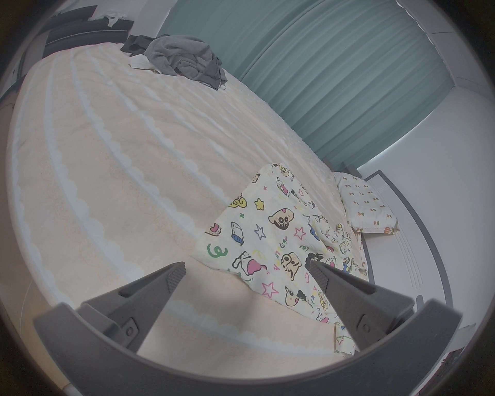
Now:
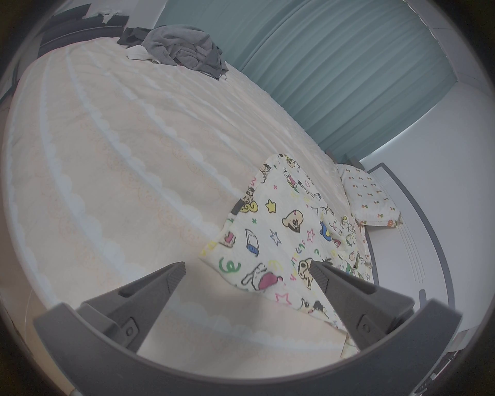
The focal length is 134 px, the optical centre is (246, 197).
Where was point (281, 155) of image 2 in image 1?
[275, 165]
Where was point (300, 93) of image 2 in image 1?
[298, 103]
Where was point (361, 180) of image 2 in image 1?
[357, 187]
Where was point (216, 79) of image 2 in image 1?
[215, 89]
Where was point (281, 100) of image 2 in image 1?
[280, 109]
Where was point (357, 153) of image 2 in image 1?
[355, 160]
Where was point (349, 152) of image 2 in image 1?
[347, 160]
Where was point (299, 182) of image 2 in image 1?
[292, 191]
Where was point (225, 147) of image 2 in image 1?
[219, 157]
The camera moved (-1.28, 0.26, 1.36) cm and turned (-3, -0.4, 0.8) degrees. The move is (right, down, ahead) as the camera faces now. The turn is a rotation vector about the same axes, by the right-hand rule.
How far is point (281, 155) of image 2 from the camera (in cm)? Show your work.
Same point in image 1: (275, 165)
Lens distortion: small
Without the rotation = (275, 165) rotated by (3, 0.4, -0.8) degrees = (276, 157)
Disparity in x = 276 − 281 = -5 px, too small to triangulate
Depth ≈ 35.8 cm
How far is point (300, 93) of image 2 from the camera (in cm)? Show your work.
Same point in image 1: (298, 103)
Lens distortion: too large to triangulate
Depth ≈ 108.5 cm
